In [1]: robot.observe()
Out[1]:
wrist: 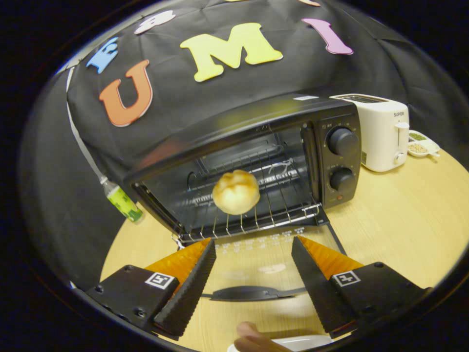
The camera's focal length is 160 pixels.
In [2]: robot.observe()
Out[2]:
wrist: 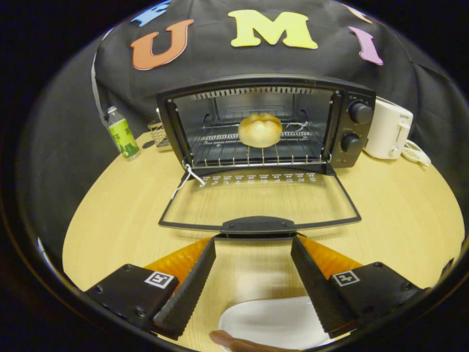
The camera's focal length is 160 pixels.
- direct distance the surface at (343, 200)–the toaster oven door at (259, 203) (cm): 13.5
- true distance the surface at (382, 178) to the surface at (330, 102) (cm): 20.8
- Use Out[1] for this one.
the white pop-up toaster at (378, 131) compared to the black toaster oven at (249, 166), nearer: white pop-up toaster
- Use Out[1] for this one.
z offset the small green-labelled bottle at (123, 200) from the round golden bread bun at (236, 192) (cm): 17.5
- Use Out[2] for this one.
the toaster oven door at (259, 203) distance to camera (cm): 22.7
